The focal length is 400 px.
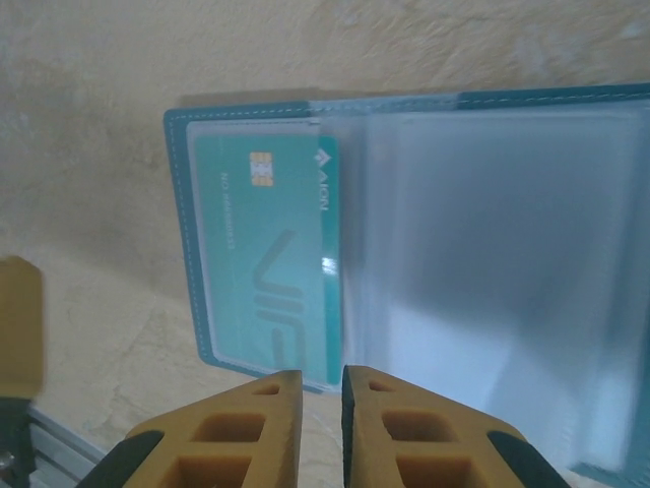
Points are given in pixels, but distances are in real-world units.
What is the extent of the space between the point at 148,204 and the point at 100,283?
6.1 cm

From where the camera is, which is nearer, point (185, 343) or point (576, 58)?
point (576, 58)

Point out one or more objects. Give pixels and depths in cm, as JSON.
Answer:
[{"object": "teal credit card", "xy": [269, 265], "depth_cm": 14.1}, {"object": "card holder", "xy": [268, 244], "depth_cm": 13.9}]

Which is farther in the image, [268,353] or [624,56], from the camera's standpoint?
[268,353]

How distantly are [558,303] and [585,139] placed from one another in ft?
0.14

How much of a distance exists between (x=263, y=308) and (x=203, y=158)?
58mm

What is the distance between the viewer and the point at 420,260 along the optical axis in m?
0.12

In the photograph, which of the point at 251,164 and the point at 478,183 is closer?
the point at 478,183

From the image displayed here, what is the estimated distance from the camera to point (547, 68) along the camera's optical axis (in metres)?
0.10

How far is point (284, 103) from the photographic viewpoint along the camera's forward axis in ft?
0.41

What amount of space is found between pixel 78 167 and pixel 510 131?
18.1 cm

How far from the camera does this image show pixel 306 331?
14.1 cm

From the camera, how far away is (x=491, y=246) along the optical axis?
108 mm

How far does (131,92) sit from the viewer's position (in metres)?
0.16

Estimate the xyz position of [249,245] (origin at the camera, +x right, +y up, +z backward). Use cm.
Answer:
(-2.6, -0.1, -14.3)

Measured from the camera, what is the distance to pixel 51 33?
17.0 cm

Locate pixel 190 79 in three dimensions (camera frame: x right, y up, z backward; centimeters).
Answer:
(-4.8, 5.9, -14.4)

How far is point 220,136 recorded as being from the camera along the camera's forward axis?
136mm
